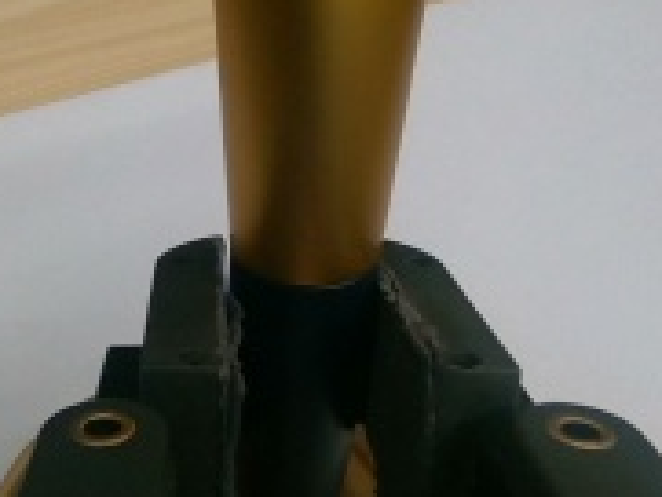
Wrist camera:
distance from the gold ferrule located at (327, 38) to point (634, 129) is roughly 28.7 cm
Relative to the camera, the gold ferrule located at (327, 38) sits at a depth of 7.4 cm.
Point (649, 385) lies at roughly 25.5 cm from the camera.
